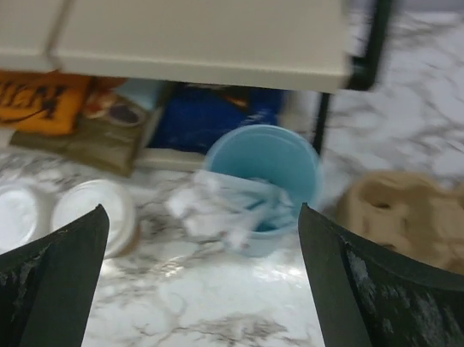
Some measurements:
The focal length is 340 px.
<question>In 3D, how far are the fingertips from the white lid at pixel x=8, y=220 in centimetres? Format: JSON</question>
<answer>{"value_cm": 36.9}</answer>
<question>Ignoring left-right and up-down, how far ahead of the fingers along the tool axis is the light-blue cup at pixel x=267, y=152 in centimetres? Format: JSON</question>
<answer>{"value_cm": 16.3}</answer>
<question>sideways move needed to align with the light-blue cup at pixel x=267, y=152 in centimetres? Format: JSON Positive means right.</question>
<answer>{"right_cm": 6.2}</answer>
